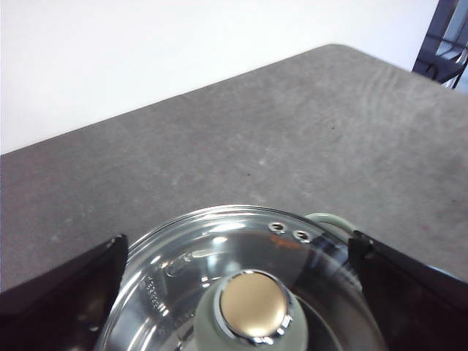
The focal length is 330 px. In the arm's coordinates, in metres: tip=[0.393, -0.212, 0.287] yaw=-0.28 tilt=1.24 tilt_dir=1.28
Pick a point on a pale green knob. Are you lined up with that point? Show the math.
Pale green knob: pixel (252, 306)
Going straight down, the gripper lands at: (237, 341)
Offset right in the image ≈ 0.010 m
Offset up in the image ≈ 0.017 m
Image right, in the arm's axes = (cos(yaw), sin(yaw)) = (cos(-0.28), sin(-0.28)) = (0.961, -0.276)
Image up, in the arm's axes = (-sin(yaw), cos(yaw)) = (0.276, 0.961)
Move = offset right × image right + offset up × image up = 0.010 × (0.961, -0.276) + 0.017 × (0.276, 0.961) = (0.014, 0.014) m
Target = tip + move = (0.393, -0.212) + (0.014, 0.014) = (0.407, -0.198) m
Distance to move = √(0.014² + 0.014²) = 0.01980 m
Lined up (within 0.02 m)? 0.01980 < 0.02, so yes
